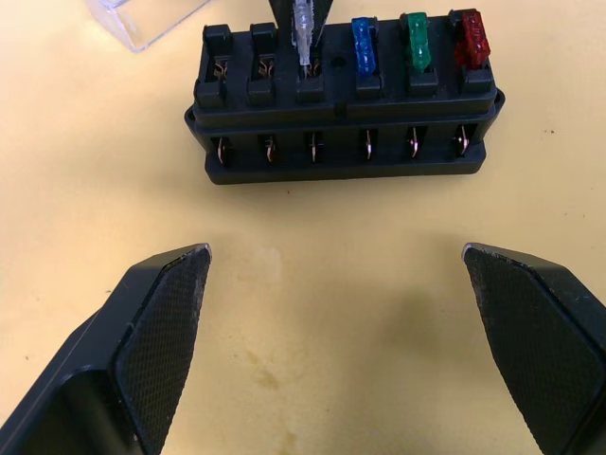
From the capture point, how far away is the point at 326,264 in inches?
4.59

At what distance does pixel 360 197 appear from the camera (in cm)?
12.4

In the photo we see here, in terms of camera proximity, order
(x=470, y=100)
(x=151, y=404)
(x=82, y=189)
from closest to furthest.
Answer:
(x=151, y=404) < (x=470, y=100) < (x=82, y=189)

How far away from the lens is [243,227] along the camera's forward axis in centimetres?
12.4

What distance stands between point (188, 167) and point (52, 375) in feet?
0.297

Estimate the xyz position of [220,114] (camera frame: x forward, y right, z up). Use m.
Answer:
(0.106, -0.024, 0.031)

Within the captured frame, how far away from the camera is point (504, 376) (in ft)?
0.270

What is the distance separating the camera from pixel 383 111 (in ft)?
0.341

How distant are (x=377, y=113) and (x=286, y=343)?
0.231ft

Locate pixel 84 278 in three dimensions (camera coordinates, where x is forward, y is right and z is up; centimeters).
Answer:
(12.2, -7.2, -1.8)

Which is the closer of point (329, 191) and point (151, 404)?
point (151, 404)

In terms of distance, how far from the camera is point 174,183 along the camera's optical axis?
132mm

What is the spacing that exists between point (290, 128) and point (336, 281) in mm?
47

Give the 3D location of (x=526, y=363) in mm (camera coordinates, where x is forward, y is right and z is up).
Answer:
(73, 44, -28)

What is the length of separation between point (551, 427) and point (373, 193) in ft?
0.253

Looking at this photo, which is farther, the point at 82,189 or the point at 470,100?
the point at 82,189

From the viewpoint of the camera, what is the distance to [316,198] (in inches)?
4.94

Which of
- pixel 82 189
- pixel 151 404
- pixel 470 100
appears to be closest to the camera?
pixel 151 404

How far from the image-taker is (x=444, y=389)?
10.0cm

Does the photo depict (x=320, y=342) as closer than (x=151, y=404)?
No

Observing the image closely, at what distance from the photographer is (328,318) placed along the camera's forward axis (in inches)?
4.36

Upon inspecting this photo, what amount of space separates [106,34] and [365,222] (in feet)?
0.472
